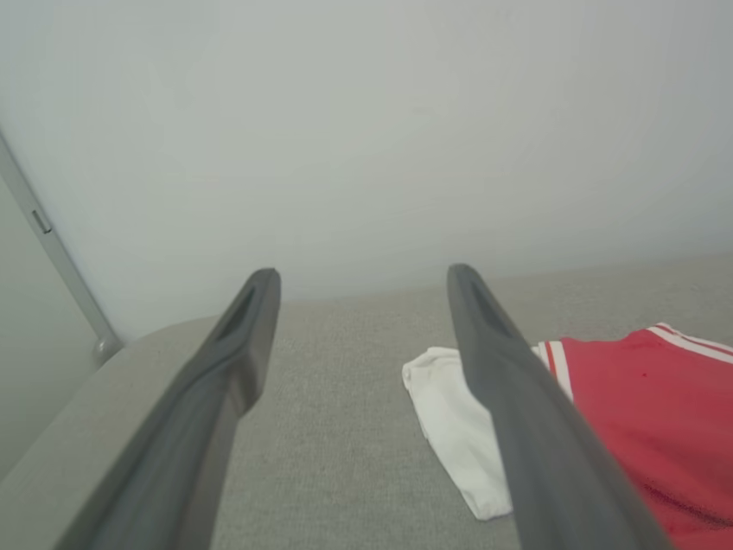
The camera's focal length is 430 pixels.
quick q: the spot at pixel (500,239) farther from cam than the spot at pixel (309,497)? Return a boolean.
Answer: True
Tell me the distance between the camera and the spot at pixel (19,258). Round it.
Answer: The camera is 57 cm from the spot at pixel (19,258).
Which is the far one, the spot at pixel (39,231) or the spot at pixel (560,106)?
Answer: The spot at pixel (39,231) is further away.
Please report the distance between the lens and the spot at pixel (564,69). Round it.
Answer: It's about 47 cm away.
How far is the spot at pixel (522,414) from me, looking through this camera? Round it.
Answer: 7 cm, roughly.
